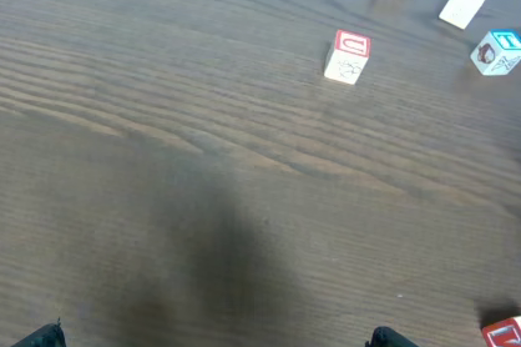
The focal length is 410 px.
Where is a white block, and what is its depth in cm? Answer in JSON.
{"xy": [501, 49], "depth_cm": 37.8}
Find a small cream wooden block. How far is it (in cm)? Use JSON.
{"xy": [348, 55], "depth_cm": 34.5}
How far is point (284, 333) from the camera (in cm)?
24.1
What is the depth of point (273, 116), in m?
0.332
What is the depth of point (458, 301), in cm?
26.7
